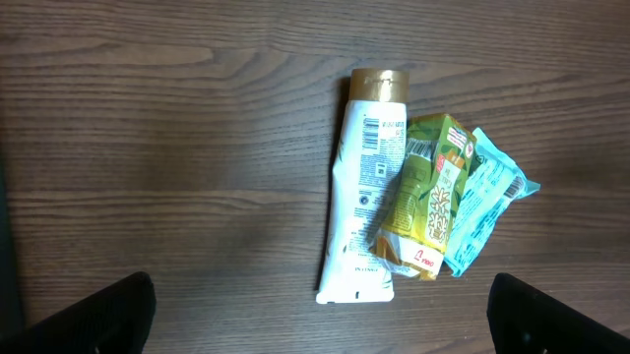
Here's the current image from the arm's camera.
1. Between the point at [488, 63] and the point at [355, 117], which is at greater depth?
The point at [488, 63].
2. i need the depth for the point at [477, 300]
(in cm)
~33.7 cm.
3. In this picture, how far from the camera is the point at [144, 75], in cm?
~26.6 cm.
4. Distance of the point at [488, 63] relative to the point at [355, 117], in cm?
~16.4 cm.
5. Depth reading at the point at [255, 318], in cm?
~29.9 cm.
6. Please tell me the depth of the point at [267, 86] as seen from the camera. (in cm)
~28.4 cm.
7. How far from the point at [267, 86] is the point at [255, 318], in cm?
~21.4 cm.
